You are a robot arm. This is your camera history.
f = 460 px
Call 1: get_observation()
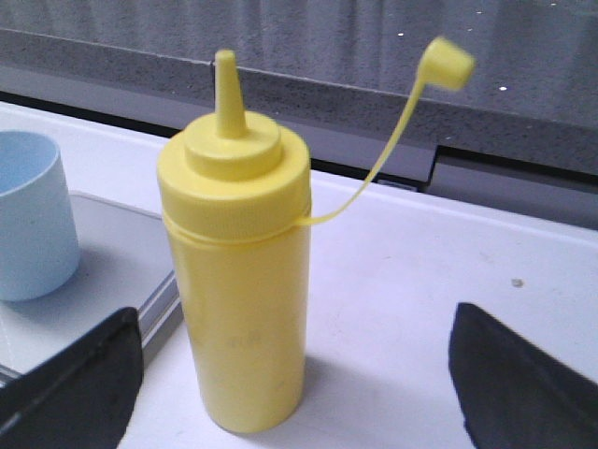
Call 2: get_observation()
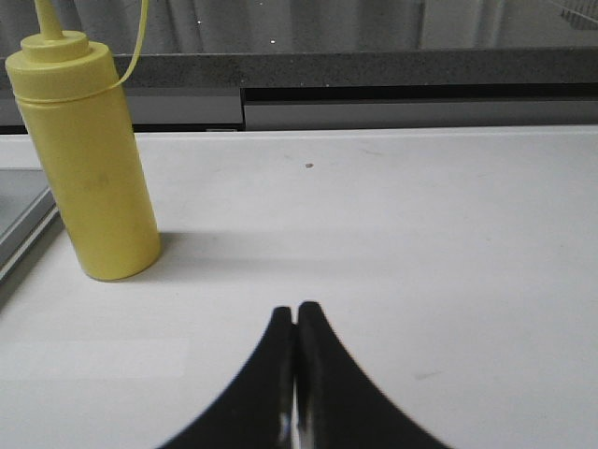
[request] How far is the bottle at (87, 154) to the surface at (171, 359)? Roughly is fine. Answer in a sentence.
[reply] That's roughly 14cm.
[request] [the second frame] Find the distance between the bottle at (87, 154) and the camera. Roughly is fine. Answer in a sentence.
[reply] It's 29cm away.
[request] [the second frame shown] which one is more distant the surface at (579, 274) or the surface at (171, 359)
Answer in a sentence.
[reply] The surface at (579, 274) is farther.
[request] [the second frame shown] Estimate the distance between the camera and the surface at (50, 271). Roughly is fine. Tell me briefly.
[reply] About 37cm.
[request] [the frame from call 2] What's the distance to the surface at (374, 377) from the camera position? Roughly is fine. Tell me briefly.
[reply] Roughly 28cm.
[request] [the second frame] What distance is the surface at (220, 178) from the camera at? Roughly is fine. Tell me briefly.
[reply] 48cm.
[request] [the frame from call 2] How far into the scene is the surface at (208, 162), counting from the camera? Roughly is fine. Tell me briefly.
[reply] About 51cm from the camera.
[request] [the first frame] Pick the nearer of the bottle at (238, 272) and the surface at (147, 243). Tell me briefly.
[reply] The bottle at (238, 272), I think.
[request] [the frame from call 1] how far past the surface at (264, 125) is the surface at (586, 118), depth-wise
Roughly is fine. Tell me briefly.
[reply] Around 18cm deeper.
